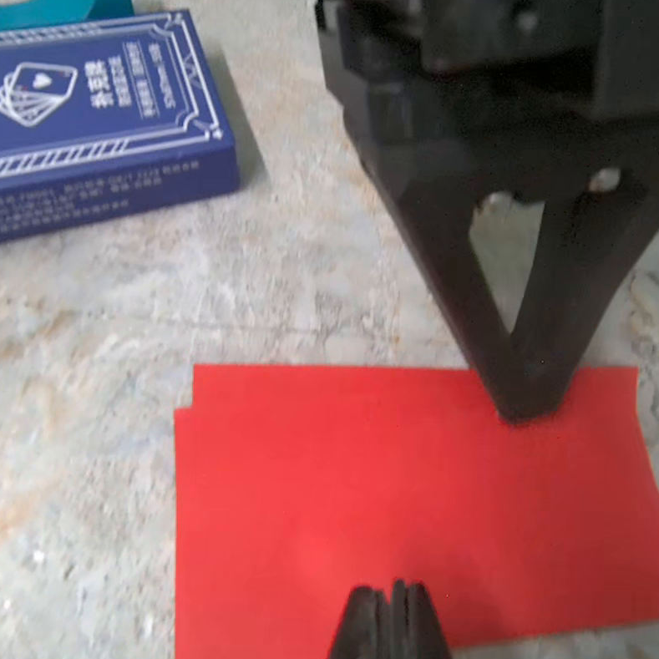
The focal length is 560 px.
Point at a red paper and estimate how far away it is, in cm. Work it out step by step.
Position in the image: (349, 475)
Endpoints: (178, 532), (648, 459)
Size in the image = sqrt((648 - 178)**2 + (532 - 459)**2) = 476 px
Actual size ~ 12.0 cm
Depth = focal length * actual size / size in the image = 560 * 12.0 / 476 = 14.1 cm
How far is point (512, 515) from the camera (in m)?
0.138
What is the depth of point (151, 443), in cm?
13.7
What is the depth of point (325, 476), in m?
0.137
